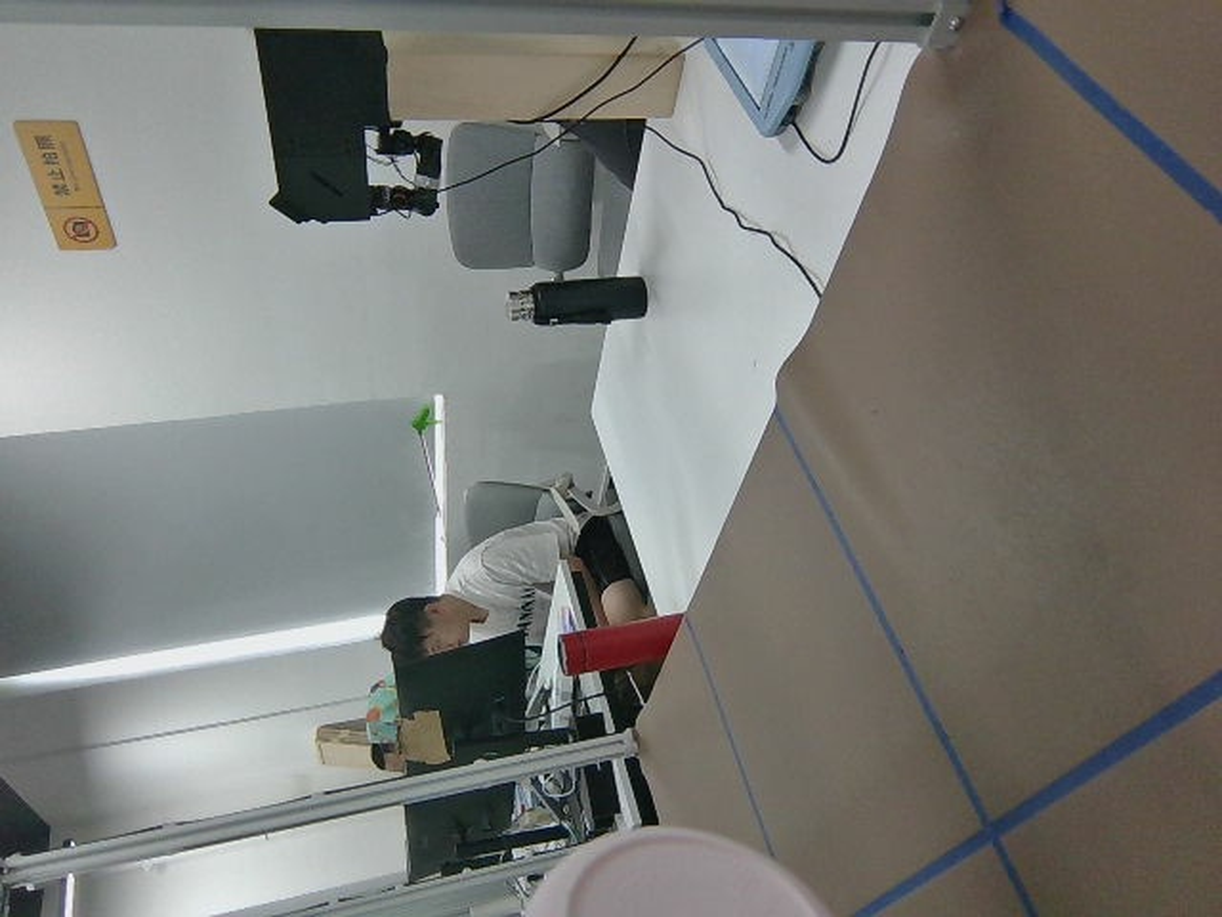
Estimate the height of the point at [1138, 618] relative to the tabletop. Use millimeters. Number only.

0

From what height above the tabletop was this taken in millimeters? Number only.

389

